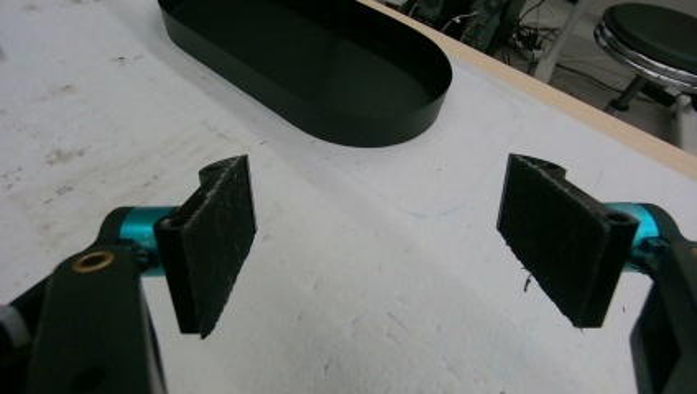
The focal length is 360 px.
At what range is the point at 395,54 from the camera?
0.348 m

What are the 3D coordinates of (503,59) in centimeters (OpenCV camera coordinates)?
(73.6, -64.6, 167.9)

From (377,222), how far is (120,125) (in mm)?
196

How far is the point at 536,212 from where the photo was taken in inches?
3.70

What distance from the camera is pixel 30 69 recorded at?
28.3 centimetres

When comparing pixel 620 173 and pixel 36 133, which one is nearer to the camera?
pixel 36 133

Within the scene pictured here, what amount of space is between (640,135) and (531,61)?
5.163 ft

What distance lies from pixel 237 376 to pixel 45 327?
0.130m

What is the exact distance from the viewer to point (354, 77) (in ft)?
1.060

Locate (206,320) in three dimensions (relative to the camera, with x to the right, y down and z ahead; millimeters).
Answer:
(-31, 28, 79)

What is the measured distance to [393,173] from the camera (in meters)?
0.257

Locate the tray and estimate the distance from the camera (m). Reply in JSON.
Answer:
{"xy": [313, 66], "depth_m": 0.328}

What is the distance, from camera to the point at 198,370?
0.540 ft

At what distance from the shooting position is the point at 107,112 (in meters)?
0.262

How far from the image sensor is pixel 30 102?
0.259 m

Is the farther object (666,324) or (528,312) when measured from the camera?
(528,312)

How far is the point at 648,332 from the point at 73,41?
0.419 metres
